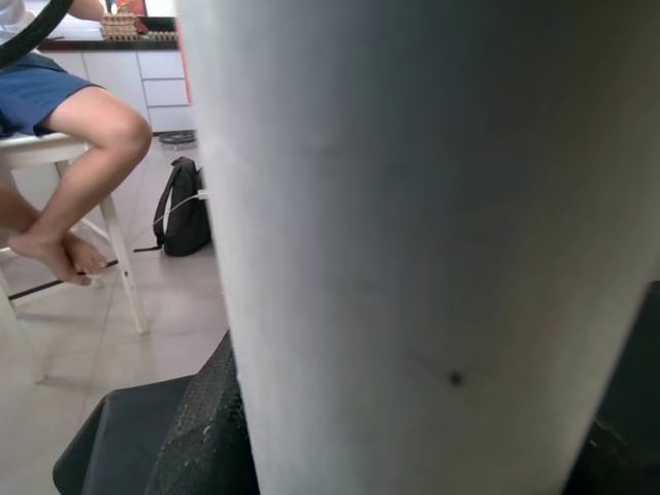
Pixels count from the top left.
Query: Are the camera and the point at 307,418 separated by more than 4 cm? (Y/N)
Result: Y
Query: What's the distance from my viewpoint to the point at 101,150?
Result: Close to 93 cm.
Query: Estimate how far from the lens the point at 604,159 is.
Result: I'd estimate 4 cm.
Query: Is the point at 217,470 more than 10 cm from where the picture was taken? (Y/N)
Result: N
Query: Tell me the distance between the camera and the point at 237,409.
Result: Somewhere near 7 cm.
